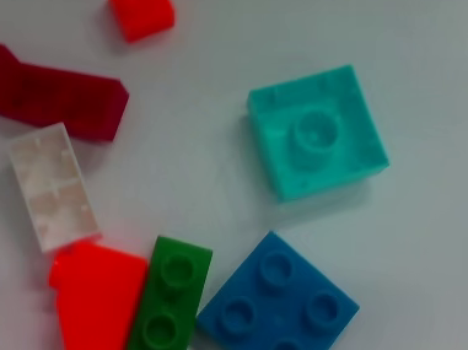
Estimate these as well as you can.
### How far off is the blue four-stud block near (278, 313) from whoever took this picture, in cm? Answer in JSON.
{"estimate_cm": 19.4}

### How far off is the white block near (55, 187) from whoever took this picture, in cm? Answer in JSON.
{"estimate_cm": 19.6}

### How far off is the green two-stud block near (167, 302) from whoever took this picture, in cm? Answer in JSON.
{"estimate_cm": 19.2}

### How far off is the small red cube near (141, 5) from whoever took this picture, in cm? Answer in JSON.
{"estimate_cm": 21.7}

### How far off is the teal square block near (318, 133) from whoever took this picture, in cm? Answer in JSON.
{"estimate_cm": 21.3}

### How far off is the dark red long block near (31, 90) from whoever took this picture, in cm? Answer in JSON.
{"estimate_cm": 20.5}

